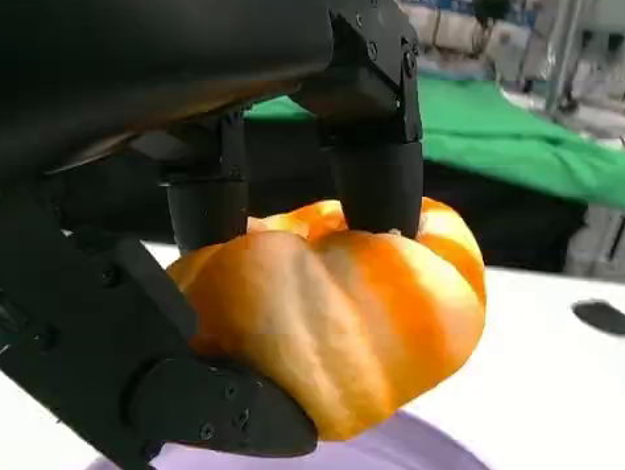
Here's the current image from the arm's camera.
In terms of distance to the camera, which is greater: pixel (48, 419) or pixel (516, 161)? pixel (516, 161)
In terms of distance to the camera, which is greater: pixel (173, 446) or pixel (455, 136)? pixel (455, 136)
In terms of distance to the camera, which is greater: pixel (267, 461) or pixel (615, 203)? pixel (615, 203)
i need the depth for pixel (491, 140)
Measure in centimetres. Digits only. 67.3
